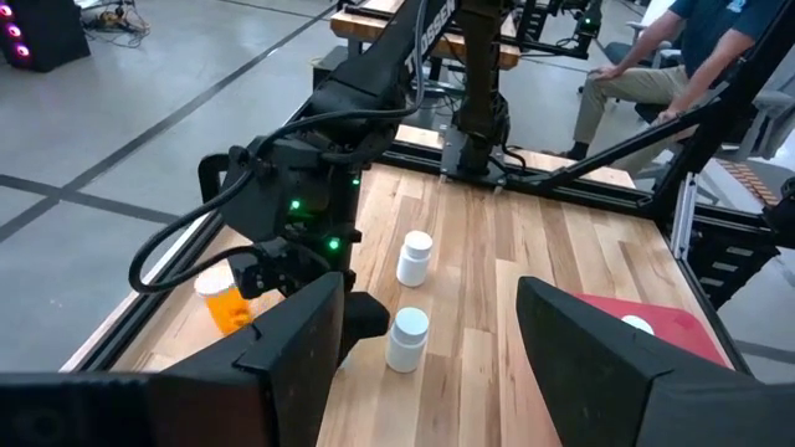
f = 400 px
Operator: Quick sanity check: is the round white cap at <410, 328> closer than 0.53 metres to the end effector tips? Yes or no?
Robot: yes
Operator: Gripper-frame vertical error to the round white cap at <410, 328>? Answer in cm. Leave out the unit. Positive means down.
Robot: 18.4
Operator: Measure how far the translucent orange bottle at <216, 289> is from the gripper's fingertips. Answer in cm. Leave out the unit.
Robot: 36.1
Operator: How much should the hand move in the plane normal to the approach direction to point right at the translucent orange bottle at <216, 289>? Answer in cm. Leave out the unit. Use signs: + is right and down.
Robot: [-19.8, 14.4]
